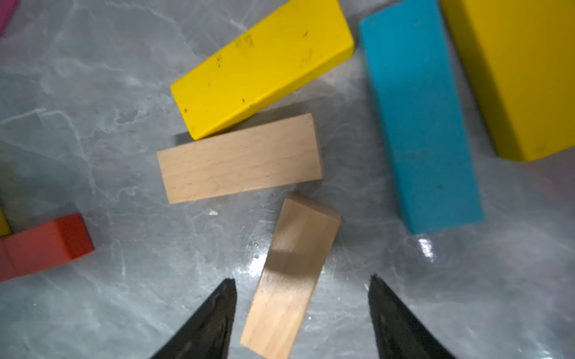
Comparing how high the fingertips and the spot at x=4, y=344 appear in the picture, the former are higher.
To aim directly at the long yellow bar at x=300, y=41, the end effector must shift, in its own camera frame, up.
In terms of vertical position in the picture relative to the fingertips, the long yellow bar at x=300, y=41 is further up.
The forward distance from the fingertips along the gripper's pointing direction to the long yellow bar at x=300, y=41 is 44 millimetres.
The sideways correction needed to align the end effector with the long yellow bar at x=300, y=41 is 2 millimetres right.
